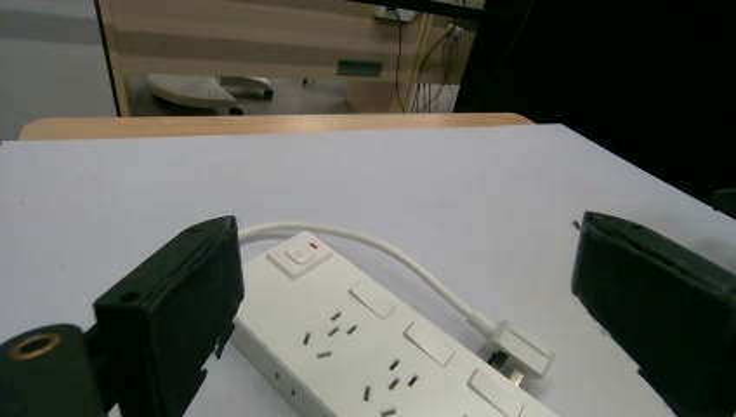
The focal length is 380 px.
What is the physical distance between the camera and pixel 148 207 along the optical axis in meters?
0.305

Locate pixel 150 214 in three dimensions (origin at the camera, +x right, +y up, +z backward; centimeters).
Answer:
(-17.4, -0.5, -29.9)

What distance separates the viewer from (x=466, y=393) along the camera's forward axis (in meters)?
0.200

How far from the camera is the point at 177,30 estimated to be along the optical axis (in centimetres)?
122.5

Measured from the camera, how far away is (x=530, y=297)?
12.15 inches

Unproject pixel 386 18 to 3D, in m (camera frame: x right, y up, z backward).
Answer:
(0.072, 0.765, -1.507)

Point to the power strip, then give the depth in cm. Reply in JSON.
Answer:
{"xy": [365, 339], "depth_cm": 21.6}

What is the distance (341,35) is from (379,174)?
1.233 metres

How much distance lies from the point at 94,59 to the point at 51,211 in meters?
1.165

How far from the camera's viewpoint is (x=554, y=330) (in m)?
0.284

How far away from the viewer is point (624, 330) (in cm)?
7.9

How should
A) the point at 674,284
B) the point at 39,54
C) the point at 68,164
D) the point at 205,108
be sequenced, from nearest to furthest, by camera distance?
the point at 674,284, the point at 68,164, the point at 39,54, the point at 205,108

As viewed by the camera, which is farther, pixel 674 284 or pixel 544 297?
pixel 544 297

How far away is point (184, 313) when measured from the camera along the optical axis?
6.7cm

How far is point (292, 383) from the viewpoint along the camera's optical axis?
0.193 meters

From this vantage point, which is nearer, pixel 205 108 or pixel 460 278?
pixel 460 278

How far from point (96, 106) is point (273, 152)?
1173mm

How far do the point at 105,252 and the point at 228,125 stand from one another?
26.4cm
